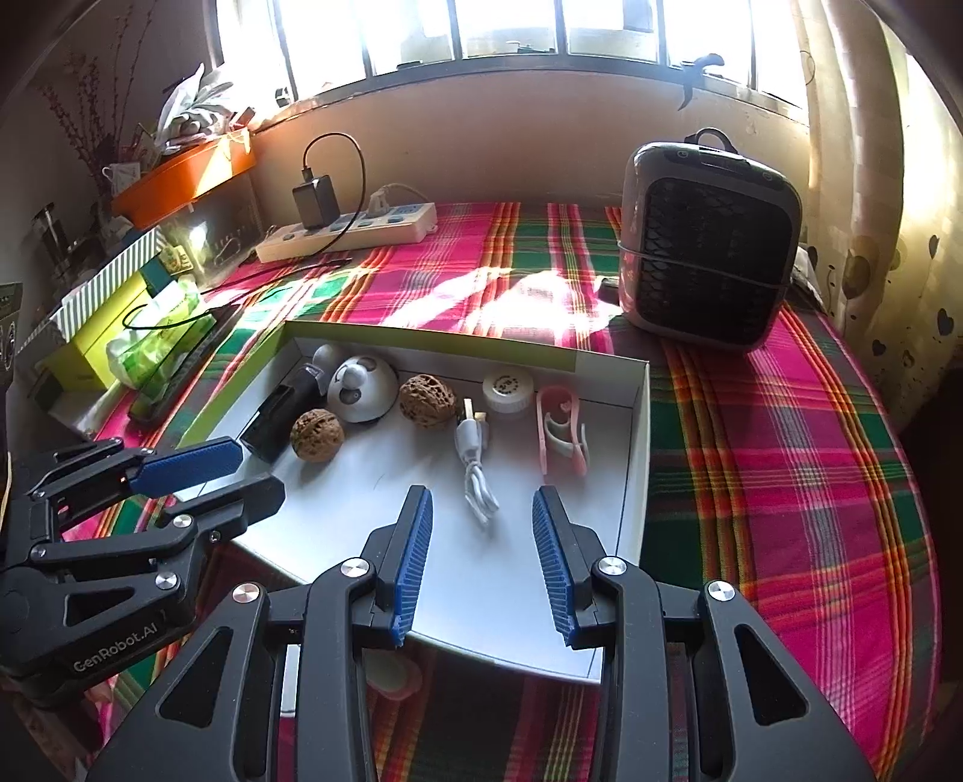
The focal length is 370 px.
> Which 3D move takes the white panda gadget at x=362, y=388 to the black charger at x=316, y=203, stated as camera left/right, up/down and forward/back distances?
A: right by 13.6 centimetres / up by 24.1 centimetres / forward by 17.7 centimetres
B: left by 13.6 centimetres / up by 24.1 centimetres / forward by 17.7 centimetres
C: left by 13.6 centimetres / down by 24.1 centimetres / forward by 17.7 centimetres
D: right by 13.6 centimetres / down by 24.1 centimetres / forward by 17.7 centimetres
B
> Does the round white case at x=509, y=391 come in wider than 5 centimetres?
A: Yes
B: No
B
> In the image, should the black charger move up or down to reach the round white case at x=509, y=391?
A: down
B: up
A
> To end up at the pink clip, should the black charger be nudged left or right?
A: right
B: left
A
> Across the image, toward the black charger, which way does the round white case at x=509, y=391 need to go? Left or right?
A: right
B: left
B
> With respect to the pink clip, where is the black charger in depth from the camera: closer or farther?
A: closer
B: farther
B
